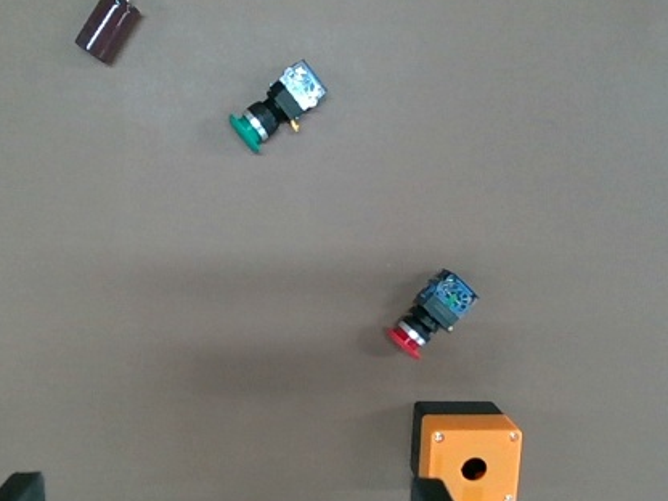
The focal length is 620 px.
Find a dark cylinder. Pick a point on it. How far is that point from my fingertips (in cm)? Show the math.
Where the fingertips would meet: pixel (232, 490), depth ≈ 16.4 cm
Dark cylinder: pixel (114, 16), depth ≈ 49.2 cm
Ahead = object depth - fingertip depth = 49.2 - 16.4 = 32.8 cm
Right of the fingertips ≈ -11.6 cm
Down from the fingertips ≈ -25.7 cm
Straight-line distance = √(ahead² + right² + down²) = √(32.8² + (-11.6)² + (-25.7)²) = 43.3 cm
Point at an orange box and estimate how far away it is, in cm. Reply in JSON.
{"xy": [468, 445], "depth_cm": 52.5}
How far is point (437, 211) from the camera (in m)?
0.547
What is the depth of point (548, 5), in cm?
51.7
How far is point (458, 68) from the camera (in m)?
0.525
